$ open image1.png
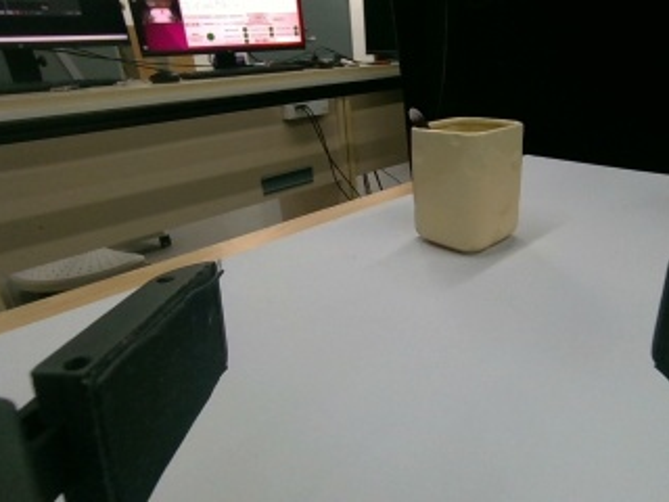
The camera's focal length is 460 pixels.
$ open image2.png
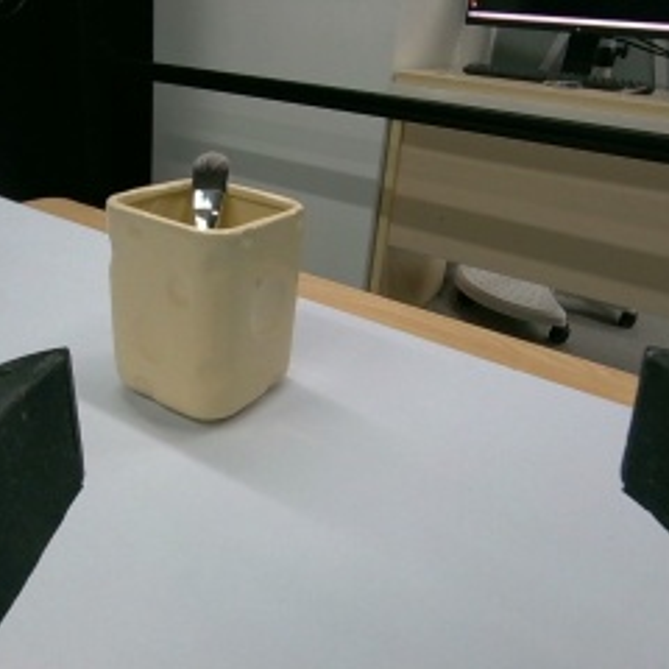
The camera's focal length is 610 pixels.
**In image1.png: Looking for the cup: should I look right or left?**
Right

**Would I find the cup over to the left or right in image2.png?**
Left

